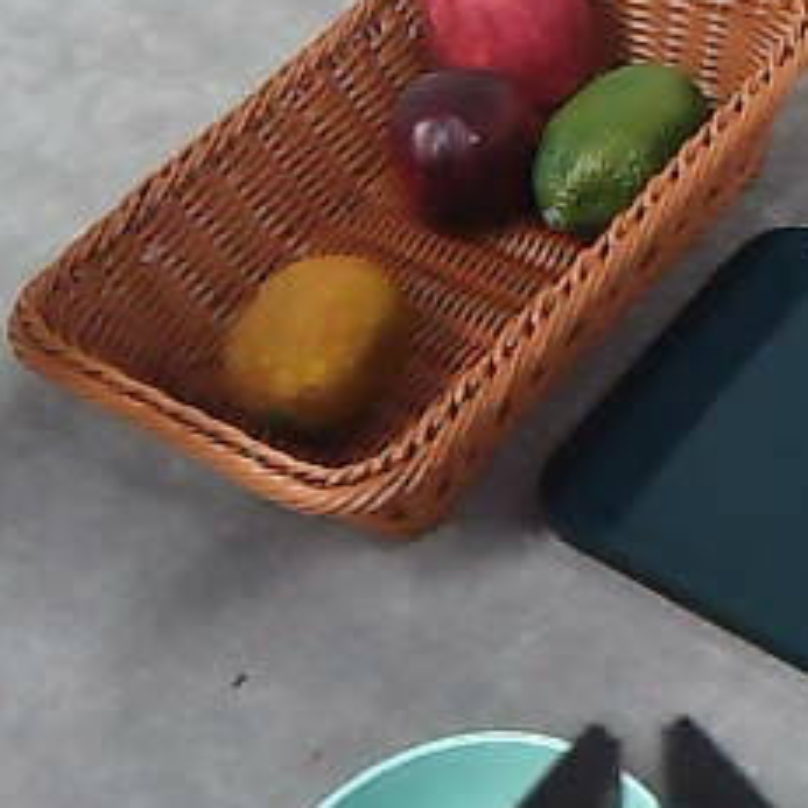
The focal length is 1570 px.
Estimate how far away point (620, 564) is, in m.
0.52
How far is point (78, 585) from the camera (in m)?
0.56
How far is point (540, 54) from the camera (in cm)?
62.8
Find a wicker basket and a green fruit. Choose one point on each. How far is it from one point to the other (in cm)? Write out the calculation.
Wicker basket: at (120, 323), depth ≈ 59.0 cm
Green fruit: at (624, 124), depth ≈ 57.9 cm
Gap in the image plane ≈ 20.2 cm
Depth gap = 59.0 - 57.9 = 1.1 cm
Distance = √(gap in the image plane² + depth gap²) = √(20.2² + 1.1²) = 20.2 cm
